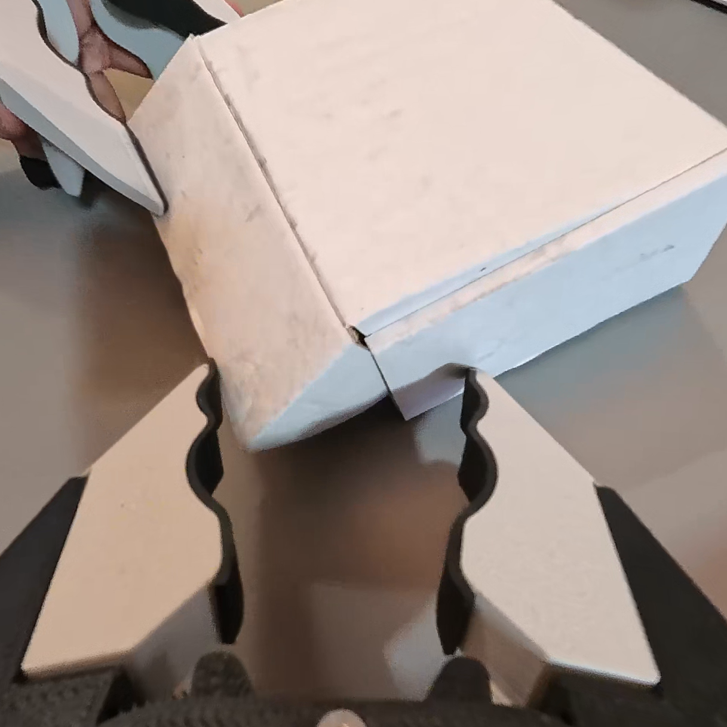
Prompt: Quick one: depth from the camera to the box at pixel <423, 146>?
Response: 14.1cm.

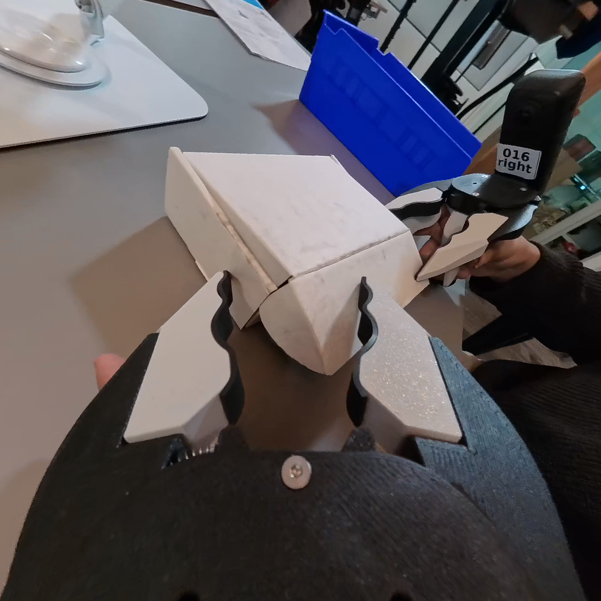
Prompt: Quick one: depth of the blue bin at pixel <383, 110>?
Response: 35.4cm.

